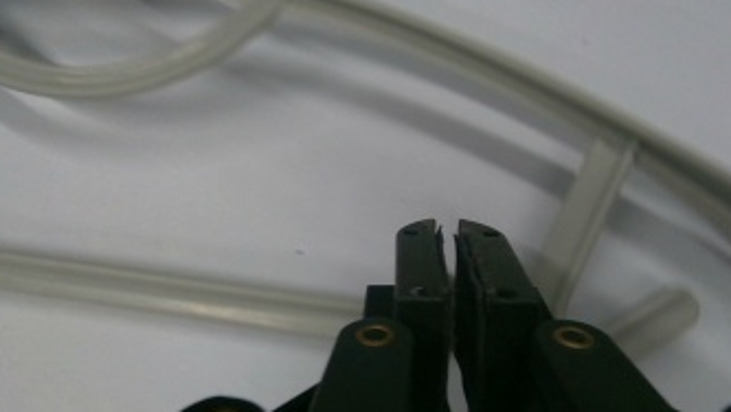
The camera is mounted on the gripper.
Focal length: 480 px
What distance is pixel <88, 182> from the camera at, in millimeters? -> About 150 millimeters.
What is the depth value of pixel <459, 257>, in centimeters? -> About 10 centimeters.
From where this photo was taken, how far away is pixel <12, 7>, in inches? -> About 7 inches.
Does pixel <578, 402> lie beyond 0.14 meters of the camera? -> No.
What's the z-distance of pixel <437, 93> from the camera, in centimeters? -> About 15 centimeters.
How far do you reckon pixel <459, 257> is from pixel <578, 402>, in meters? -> About 0.04 meters.
